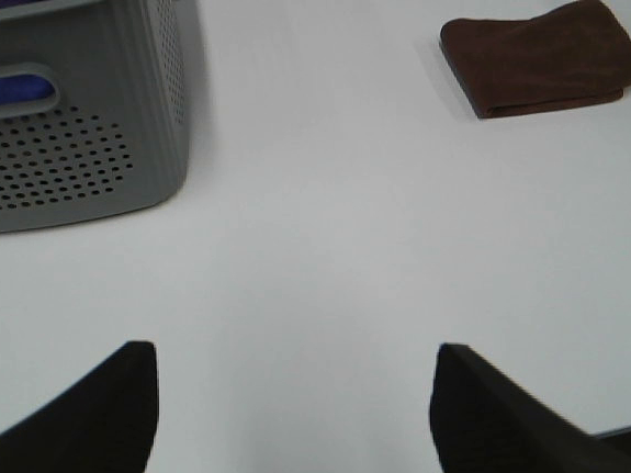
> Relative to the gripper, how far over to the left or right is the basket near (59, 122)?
152mm to the left
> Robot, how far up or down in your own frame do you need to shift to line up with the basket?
17mm up
